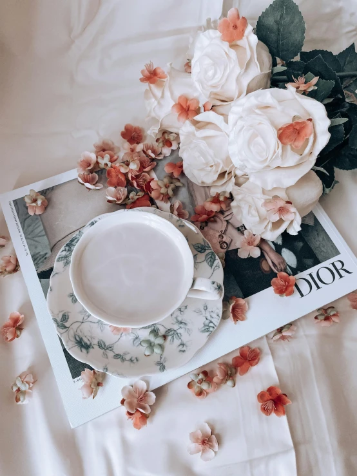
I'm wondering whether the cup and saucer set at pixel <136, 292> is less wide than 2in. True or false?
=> False.
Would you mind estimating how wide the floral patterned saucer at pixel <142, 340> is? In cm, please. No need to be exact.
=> 14
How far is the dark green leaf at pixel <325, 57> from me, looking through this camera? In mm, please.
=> 491
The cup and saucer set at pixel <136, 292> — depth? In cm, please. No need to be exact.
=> 44
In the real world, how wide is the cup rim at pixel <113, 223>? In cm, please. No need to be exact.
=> 9
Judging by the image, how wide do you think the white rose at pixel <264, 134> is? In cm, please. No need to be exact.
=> 8
